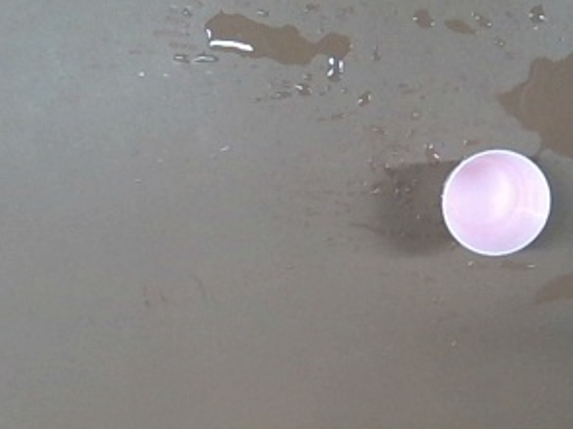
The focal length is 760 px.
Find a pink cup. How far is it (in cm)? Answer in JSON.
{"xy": [511, 217], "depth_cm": 58.5}
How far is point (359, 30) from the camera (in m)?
0.606
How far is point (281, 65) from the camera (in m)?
0.616
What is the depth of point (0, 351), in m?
0.682
